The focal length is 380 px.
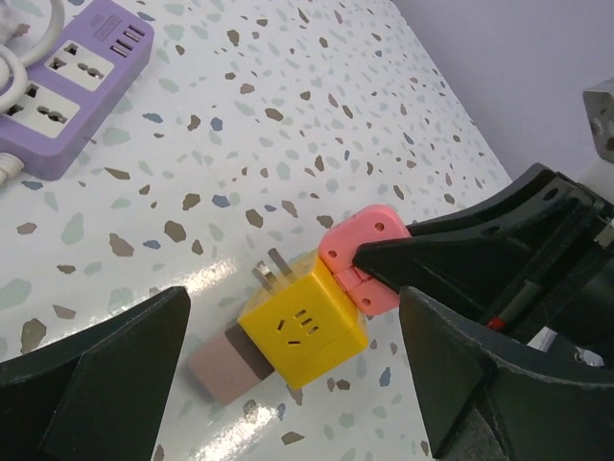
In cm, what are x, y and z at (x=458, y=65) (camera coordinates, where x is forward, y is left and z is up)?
(66.1, -25.8, 29.9)

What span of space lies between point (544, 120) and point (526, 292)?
53.8cm

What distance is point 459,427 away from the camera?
0.090 meters

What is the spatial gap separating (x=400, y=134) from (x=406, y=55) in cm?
19.1

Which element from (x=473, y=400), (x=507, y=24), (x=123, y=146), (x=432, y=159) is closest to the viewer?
(x=473, y=400)

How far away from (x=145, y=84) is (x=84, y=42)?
2.22 inches

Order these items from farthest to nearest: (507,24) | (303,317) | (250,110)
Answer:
(507,24) → (250,110) → (303,317)

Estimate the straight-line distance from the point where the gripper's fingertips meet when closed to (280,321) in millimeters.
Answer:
78

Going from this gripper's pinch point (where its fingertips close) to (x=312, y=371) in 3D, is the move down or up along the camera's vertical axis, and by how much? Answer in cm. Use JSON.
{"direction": "down", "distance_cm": 5.9}

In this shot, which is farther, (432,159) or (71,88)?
(432,159)

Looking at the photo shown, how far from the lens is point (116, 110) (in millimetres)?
302

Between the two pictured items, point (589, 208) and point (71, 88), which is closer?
point (589, 208)

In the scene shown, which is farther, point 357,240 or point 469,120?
point 469,120

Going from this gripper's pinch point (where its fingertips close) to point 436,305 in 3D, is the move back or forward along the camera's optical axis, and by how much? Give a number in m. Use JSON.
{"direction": "back", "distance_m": 0.031}

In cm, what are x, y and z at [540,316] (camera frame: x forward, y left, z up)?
(19.2, -11.8, -4.3)

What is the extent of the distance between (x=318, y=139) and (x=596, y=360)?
47.3 cm

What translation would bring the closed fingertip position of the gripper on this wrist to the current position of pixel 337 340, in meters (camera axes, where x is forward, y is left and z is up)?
(0.073, -0.022, -0.039)

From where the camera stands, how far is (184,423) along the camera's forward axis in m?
0.241

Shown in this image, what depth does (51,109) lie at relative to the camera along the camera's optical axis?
24.4 cm

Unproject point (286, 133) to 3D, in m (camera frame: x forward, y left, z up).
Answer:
(0.394, 0.028, 0.105)

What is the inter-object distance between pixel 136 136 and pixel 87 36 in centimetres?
7.8

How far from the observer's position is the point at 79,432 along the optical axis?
0.078m

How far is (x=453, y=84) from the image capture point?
2.171ft

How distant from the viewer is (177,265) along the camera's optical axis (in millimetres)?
279

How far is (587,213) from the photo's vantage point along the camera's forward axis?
171 mm

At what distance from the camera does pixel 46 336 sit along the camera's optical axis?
0.724ft

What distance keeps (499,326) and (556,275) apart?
0.040 metres
